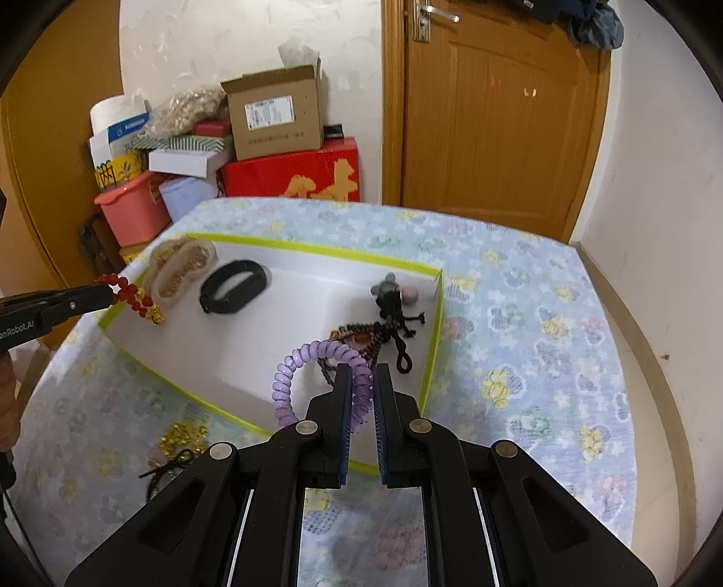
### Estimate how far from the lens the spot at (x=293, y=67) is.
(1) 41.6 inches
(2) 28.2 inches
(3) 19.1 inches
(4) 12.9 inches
3

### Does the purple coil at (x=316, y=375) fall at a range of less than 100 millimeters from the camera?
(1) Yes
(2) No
2

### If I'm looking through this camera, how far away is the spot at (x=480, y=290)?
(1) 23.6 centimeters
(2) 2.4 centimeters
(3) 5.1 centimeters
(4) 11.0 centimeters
1

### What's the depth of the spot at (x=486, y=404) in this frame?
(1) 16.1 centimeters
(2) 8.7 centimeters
1

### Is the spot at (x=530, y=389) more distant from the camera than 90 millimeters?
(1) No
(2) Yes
2

